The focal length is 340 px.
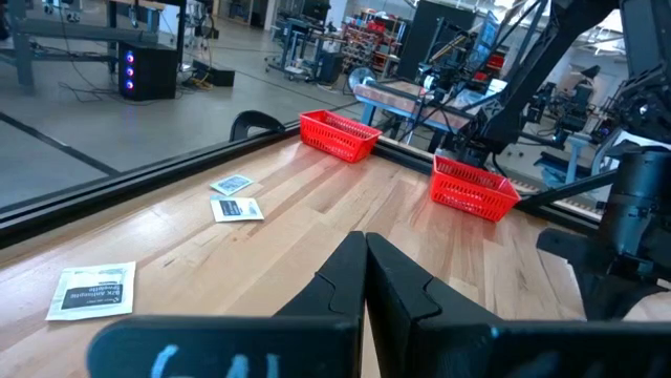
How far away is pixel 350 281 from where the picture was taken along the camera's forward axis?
71 mm

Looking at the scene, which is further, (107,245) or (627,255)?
(627,255)

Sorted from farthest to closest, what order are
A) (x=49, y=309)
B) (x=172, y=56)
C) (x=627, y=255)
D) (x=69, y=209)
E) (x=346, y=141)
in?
(x=172, y=56) > (x=346, y=141) > (x=627, y=255) > (x=69, y=209) > (x=49, y=309)

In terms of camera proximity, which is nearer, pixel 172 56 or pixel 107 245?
pixel 107 245

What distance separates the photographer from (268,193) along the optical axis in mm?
483

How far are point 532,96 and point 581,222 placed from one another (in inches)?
11.45

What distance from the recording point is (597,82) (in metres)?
3.063

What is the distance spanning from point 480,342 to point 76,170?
247.4cm

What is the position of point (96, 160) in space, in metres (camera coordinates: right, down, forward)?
(-1.523, -0.201, 2.123)

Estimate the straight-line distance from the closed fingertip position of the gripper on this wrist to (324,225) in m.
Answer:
0.339

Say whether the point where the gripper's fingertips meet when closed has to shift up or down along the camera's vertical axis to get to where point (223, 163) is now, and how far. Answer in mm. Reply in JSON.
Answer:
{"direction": "up", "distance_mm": 64}

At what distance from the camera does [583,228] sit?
67.9cm

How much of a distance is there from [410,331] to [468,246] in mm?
476

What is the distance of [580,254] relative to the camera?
0.347m

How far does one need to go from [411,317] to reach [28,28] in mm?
3843

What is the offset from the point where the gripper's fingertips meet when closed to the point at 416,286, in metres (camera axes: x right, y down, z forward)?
(0.006, 0.000, -0.040)

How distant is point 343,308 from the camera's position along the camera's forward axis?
0.060 m

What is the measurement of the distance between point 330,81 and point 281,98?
659 millimetres

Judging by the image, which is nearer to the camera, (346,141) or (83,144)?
(346,141)

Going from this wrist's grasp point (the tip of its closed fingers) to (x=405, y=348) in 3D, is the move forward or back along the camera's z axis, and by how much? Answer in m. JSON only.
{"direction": "back", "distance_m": 0.044}

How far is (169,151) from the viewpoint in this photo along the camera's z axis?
97.40 inches

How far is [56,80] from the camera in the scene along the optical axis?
3.168 m

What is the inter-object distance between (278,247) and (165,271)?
11.7cm

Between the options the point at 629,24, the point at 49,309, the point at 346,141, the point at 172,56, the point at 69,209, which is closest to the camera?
the point at 49,309

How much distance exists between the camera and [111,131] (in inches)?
99.14

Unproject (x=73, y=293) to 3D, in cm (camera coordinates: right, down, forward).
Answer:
(-20.5, 7.9, 26.1)

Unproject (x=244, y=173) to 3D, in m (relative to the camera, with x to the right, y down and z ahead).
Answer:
(-0.142, -0.028, 0.517)
